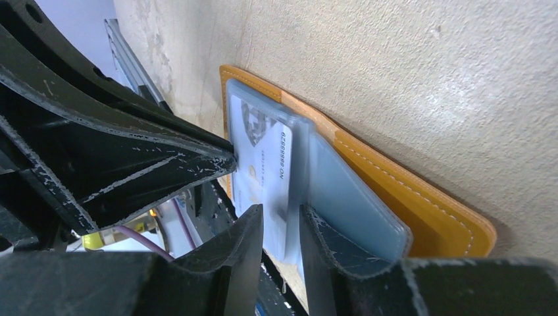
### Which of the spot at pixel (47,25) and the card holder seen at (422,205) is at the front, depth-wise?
The nearer one is the card holder seen at (422,205).

